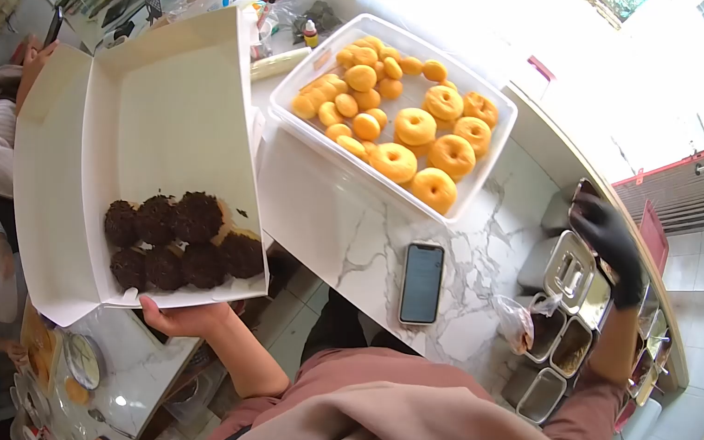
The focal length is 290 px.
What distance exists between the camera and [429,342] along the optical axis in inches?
19.81

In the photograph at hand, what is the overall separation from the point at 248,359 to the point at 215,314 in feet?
0.254

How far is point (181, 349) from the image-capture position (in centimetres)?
46.1

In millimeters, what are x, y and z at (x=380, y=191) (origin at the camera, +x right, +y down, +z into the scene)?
(55, -55, 540)

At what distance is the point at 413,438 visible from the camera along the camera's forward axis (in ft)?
0.404

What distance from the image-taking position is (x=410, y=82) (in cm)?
51.1

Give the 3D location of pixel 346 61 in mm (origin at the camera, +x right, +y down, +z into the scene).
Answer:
(-11, -299, 482)

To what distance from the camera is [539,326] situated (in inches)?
19.91

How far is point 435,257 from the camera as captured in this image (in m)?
0.512

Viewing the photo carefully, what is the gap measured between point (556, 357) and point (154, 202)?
2.639ft

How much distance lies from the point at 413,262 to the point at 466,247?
11.9cm

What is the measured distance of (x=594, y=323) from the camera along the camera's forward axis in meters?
0.442

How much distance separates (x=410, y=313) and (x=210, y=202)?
0.396m

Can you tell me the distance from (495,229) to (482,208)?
0.053 m

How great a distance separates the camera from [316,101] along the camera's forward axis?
46.3 centimetres

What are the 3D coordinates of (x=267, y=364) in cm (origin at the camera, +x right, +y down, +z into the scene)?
(-11.0, 18.4, 32.3)

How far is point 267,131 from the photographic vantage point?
539 mm
